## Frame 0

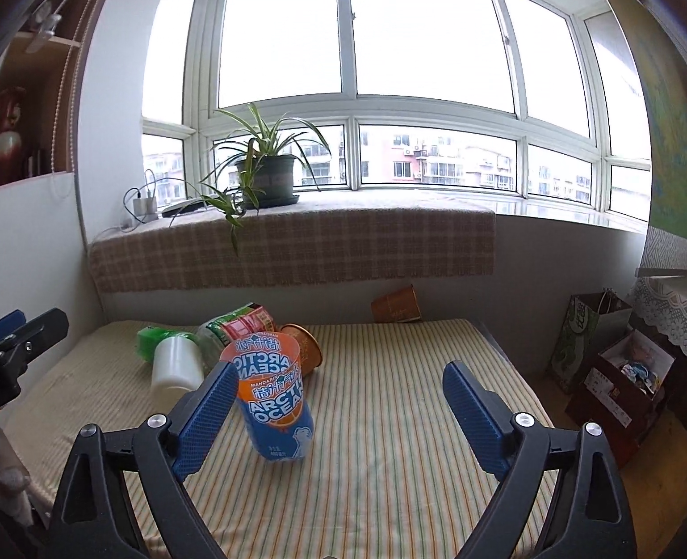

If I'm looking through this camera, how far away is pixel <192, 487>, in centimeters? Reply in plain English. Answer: The depth is 18.1 cm.
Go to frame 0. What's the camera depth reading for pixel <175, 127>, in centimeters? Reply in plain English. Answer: Estimated at 83.5 cm.
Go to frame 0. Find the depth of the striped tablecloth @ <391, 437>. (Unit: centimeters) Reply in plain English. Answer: Close to 25.6 cm.
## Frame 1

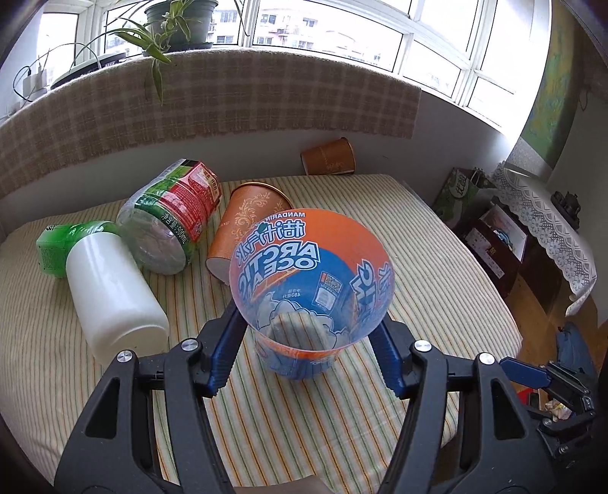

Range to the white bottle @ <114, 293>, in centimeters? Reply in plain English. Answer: Estimated at 11.4 cm.
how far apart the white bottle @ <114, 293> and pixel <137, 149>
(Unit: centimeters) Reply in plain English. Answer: Approximately 26.1 cm.
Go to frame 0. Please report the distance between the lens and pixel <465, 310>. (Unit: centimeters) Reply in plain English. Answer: That's 53.1 cm.
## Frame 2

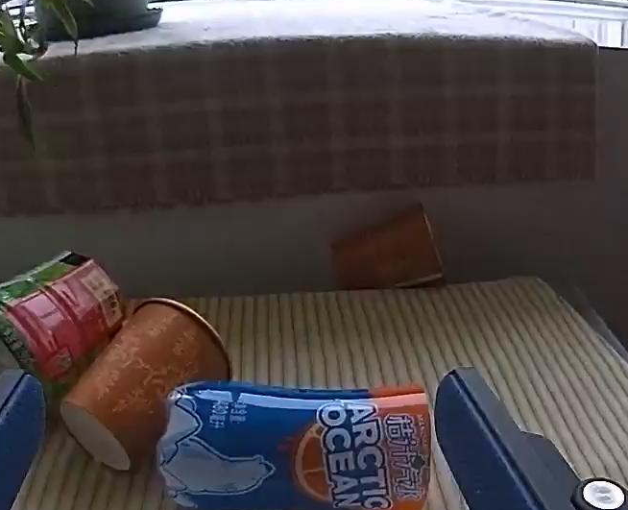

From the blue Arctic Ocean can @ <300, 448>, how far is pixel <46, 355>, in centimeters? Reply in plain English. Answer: The distance is about 15.1 cm.
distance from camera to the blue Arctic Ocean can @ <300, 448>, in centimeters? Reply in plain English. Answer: It's 25.5 cm away.
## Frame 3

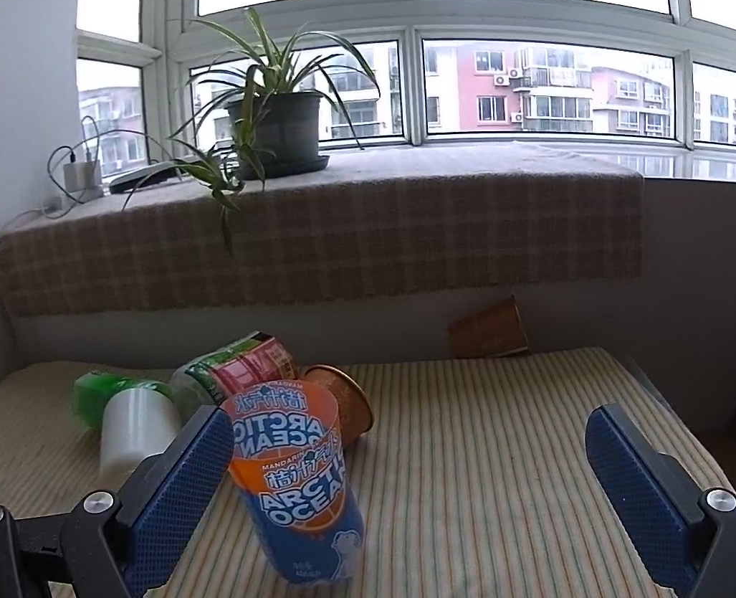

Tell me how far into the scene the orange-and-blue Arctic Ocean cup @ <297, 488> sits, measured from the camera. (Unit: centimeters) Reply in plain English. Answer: The depth is 19.4 cm.
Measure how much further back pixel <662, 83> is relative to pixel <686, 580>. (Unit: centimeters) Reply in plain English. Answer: Looks like 100.5 cm.
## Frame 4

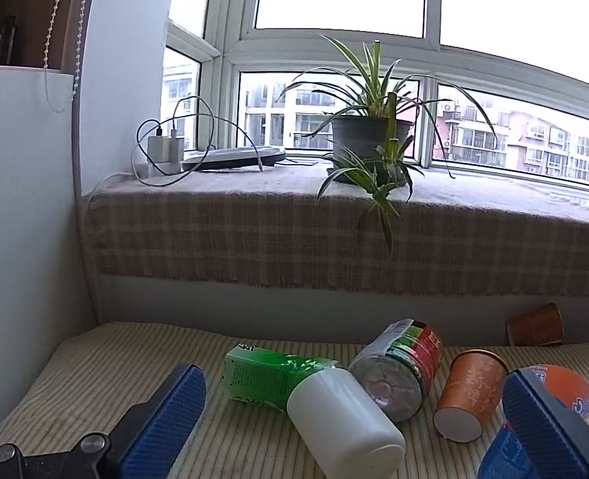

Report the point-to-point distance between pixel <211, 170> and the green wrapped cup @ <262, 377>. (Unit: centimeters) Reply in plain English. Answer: My estimate is 49.2 cm.
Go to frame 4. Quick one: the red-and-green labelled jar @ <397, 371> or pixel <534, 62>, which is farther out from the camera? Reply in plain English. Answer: Pixel <534, 62>.
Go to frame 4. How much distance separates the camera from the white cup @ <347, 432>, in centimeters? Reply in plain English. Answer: Roughly 24.1 cm from the viewpoint.
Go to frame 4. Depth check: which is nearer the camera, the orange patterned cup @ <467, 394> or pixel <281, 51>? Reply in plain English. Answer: Closer: the orange patterned cup @ <467, 394>
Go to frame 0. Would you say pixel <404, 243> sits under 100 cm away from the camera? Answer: Yes.
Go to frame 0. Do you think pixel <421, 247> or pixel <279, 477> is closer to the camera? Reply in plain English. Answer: Pretty sure it's pixel <279, 477>.
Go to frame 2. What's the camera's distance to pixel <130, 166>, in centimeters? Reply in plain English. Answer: Approximately 45.6 cm.
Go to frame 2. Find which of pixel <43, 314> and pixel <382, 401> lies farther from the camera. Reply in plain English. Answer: Looks like pixel <43, 314>.
